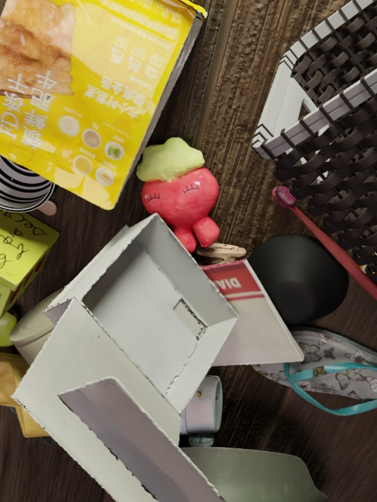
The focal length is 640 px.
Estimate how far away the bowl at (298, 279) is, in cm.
74.3
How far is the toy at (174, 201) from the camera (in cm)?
71.6
